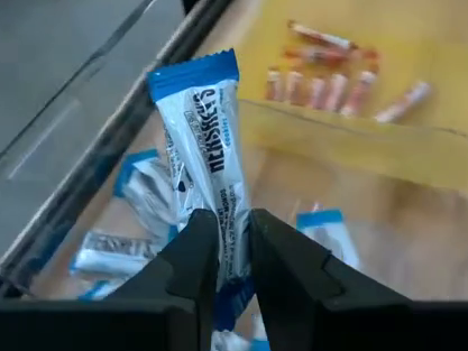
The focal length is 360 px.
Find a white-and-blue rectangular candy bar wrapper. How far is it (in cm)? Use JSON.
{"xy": [193, 85], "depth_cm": 12.1}
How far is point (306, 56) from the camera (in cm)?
35.9
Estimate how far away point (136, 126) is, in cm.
35.2
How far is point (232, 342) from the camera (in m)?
0.22
